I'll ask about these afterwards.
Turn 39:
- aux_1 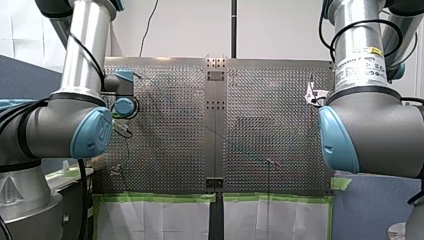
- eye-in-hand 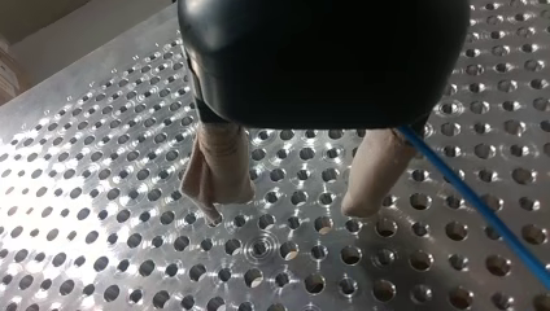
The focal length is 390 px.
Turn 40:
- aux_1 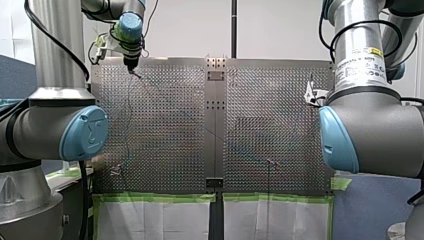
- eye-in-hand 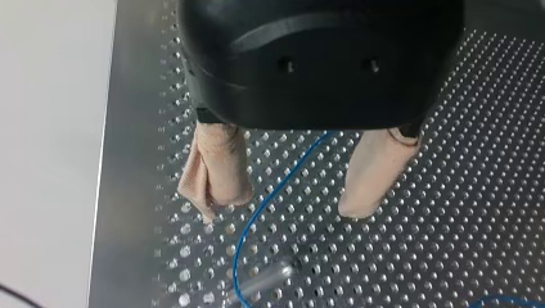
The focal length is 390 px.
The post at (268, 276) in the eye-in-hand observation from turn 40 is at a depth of 22.4 centimeters.
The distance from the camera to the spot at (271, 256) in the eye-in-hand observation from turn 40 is 36.0 centimeters.
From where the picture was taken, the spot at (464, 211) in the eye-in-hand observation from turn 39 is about 17.0 centimeters away.
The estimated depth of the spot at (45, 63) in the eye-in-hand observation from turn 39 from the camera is 187.3 centimeters.
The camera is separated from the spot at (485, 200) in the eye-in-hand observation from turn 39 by 17.3 centimeters.
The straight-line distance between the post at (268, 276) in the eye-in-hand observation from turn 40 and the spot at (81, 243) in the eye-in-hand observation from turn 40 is 18.3 centimeters.
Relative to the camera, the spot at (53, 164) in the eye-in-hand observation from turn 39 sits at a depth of 26.5 centimeters.
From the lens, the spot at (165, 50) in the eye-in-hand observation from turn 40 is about 42.0 centimeters away.
